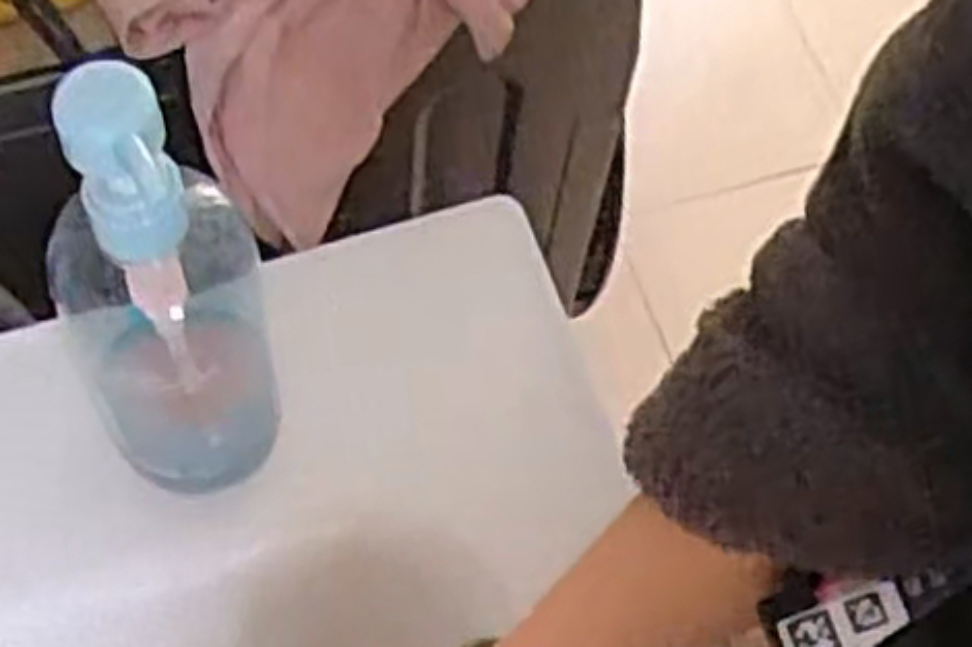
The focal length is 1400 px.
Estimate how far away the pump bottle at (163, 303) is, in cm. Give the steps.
Opposite edges: (124, 61), (191, 495)
Real size ≈ 15.0 cm
Size in the image = √((191 − 124)² + (495 − 61)²) = 439 px
Depth = focal length × real size / size in the image = 1400 × 15.0 / 439 = 47.8 cm
